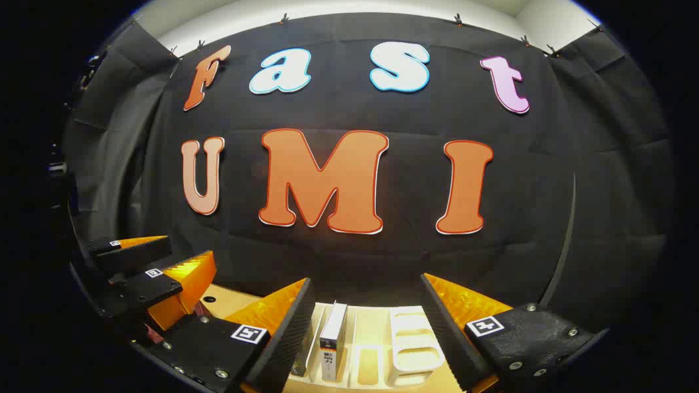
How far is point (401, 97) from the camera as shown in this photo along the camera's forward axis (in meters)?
0.534

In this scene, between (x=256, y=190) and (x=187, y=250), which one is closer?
(x=256, y=190)

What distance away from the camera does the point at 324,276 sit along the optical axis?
0.620m

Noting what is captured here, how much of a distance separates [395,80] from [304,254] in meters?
0.653

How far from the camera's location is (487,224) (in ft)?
1.807

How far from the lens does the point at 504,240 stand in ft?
1.835

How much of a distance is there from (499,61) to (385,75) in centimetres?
51.5

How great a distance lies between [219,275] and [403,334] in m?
0.695

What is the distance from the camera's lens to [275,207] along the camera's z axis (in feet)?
1.871

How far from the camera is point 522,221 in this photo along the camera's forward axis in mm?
546

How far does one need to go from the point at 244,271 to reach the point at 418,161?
2.274ft

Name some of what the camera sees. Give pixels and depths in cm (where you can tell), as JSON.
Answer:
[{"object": "book", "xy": [332, 339], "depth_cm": 28.6}, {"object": "bookshelf", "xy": [413, 346]}]

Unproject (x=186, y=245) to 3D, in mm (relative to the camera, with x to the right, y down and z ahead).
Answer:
(-677, 240, 663)

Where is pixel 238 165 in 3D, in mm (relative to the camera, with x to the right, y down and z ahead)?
(-332, -102, 564)

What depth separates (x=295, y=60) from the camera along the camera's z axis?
55.4cm

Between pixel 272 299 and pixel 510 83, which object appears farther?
pixel 510 83

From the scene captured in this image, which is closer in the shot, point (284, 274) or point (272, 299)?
point (272, 299)

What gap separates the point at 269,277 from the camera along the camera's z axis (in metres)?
0.637
